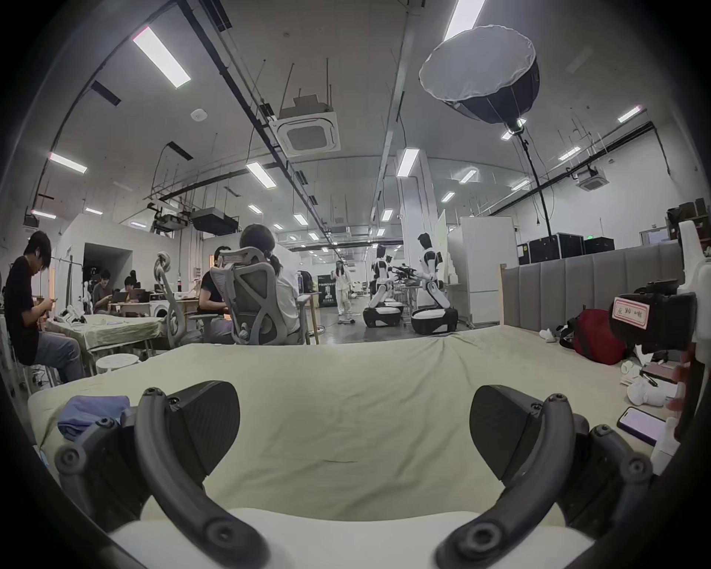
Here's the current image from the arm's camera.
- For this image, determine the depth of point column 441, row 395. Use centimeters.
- about 46.9 cm
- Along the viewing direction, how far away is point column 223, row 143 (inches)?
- about 166.0 in
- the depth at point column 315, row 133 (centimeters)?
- about 280.6 cm
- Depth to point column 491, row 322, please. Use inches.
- about 115.4 in
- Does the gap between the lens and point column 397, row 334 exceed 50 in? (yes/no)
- yes
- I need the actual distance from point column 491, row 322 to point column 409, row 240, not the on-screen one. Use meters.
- about 3.807 m
